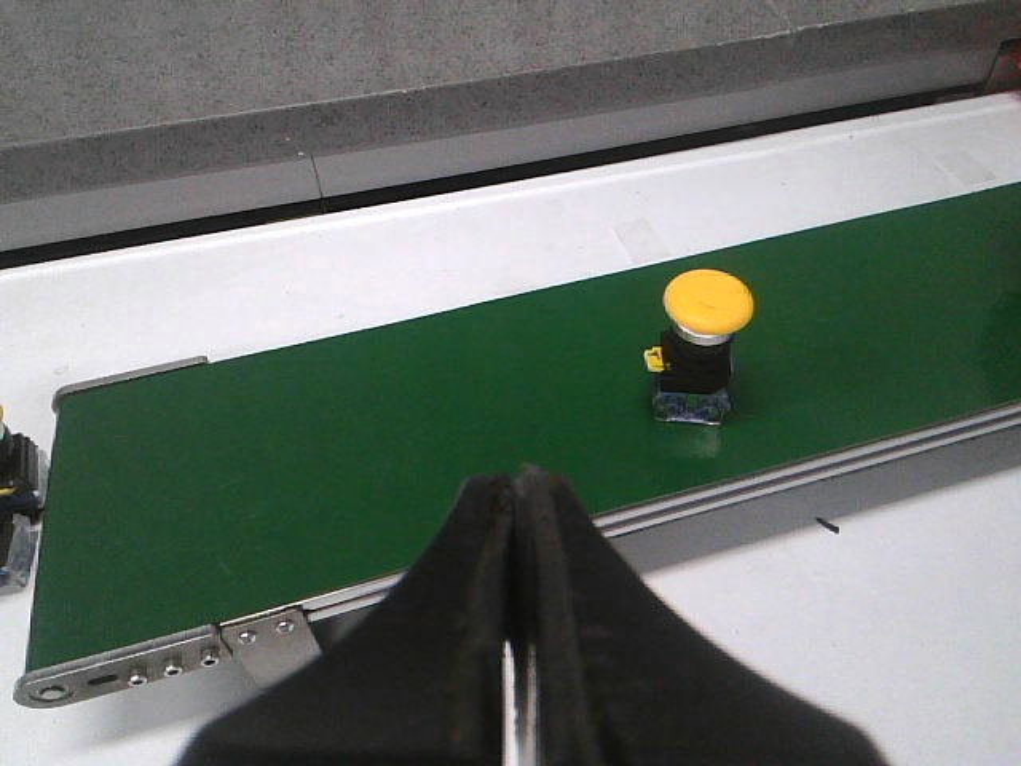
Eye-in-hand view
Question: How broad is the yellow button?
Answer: Roughly 0.038 m.

